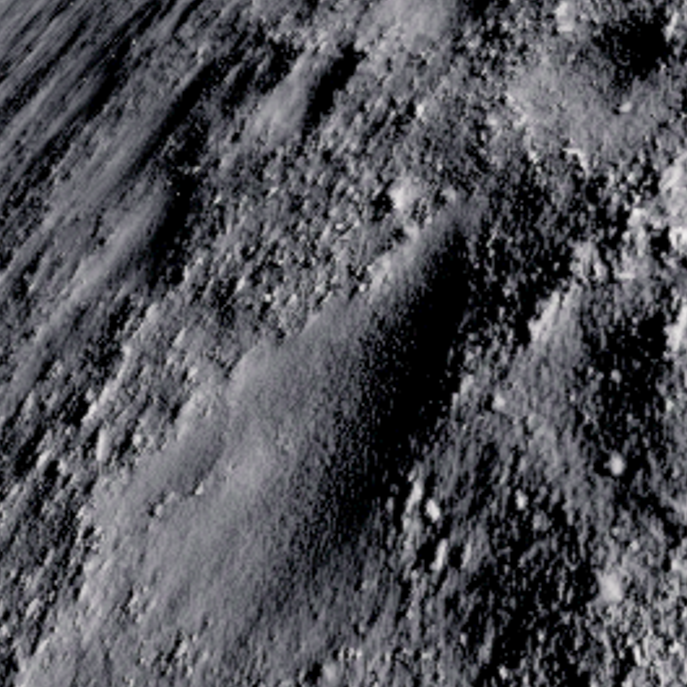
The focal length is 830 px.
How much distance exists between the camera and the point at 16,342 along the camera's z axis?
205 inches

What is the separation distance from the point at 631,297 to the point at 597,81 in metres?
1.05

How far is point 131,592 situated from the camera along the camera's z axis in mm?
2888

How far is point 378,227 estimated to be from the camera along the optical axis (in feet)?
10.5

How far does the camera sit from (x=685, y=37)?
261 cm

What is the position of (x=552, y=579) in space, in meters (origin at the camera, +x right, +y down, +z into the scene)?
(0.47, 0.52, 1.83)

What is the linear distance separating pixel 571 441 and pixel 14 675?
2.13 meters

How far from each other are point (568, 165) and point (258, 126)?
8.34ft

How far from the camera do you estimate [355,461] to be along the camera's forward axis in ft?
8.21

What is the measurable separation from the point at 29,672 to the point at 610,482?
212cm

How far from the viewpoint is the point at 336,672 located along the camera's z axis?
210 centimetres

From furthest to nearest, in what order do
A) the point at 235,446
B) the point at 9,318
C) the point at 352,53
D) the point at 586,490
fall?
the point at 9,318, the point at 352,53, the point at 235,446, the point at 586,490

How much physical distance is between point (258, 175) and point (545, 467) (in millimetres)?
2748

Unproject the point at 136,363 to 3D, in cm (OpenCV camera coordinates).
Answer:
(-90, 7, 393)

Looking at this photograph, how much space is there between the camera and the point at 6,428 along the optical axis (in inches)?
176

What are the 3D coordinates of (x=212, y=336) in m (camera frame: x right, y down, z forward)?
(-0.52, -0.04, 3.59)

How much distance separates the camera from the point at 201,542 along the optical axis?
2.79 meters

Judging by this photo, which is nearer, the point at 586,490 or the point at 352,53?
the point at 586,490

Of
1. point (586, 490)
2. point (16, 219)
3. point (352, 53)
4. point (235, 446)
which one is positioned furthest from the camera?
point (16, 219)

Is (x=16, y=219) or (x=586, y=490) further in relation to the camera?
(x=16, y=219)

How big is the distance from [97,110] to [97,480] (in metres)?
5.19

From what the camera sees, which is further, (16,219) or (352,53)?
(16,219)

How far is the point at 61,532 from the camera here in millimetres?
3448
